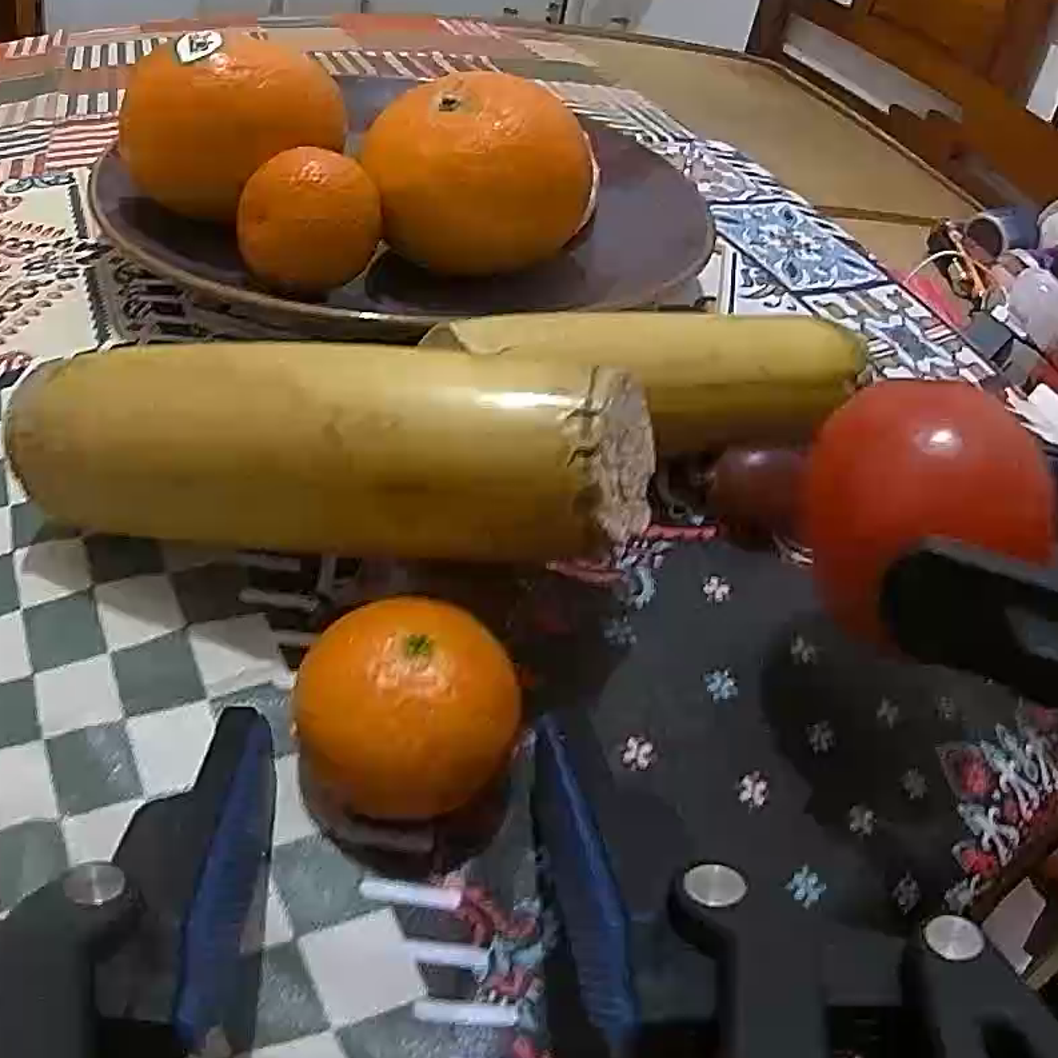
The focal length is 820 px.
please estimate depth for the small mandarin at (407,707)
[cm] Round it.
11 centimetres
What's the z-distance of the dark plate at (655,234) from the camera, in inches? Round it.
9 inches
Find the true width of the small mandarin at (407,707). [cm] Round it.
3 centimetres
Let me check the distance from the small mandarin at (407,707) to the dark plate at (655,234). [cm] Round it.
19 centimetres
